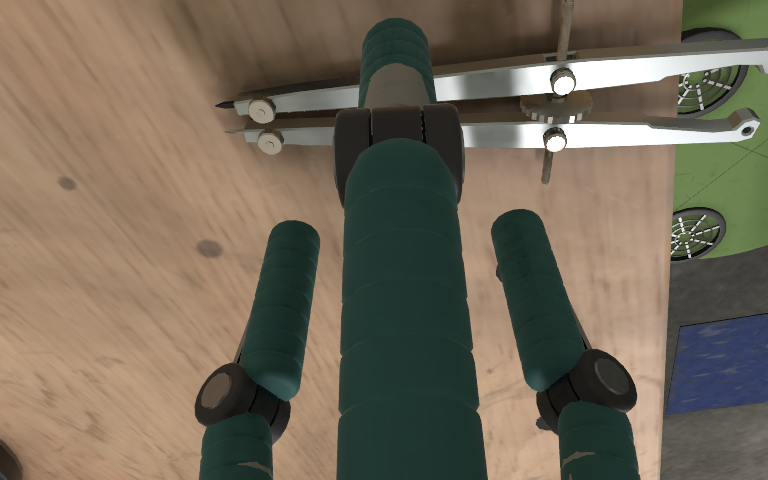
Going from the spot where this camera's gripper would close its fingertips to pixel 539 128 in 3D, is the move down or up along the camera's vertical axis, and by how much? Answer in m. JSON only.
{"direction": "up", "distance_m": 0.023}

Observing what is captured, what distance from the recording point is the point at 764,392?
5.898 feet

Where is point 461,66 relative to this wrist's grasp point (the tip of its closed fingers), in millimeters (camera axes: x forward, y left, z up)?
(15, -16, 38)

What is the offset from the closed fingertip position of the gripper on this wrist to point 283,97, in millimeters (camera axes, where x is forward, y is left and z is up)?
(20, 32, 31)

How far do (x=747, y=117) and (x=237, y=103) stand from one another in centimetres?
13.8

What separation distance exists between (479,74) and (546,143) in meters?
0.027

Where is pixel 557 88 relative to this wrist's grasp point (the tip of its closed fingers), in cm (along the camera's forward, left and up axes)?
(0.9, -3.9, 3.1)

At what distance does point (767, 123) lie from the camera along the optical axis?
2.748 ft

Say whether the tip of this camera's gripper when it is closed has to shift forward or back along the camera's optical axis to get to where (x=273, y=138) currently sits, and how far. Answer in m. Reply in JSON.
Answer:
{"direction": "forward", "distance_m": 0.026}

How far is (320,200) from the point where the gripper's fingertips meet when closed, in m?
0.061

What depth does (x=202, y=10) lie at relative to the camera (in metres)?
0.144

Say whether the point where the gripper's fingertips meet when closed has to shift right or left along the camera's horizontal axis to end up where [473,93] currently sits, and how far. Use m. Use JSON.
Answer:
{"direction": "right", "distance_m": 0.019}

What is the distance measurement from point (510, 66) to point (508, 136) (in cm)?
2.1

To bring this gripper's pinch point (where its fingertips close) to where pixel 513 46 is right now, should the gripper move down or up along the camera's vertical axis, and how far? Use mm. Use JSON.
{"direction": "up", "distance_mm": 45}

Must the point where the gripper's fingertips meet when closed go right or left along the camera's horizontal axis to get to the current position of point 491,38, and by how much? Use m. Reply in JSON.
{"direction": "right", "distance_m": 0.024}

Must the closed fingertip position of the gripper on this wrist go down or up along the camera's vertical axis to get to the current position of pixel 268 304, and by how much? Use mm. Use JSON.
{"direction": "down", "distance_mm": 22}

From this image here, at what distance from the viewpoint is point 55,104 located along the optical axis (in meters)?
0.162

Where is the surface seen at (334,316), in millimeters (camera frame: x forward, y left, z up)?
(229, 20, -31)

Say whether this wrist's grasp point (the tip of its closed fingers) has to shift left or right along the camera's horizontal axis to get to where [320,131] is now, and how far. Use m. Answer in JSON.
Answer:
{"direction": "left", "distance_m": 0.023}

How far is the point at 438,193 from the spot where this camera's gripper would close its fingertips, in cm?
6.9
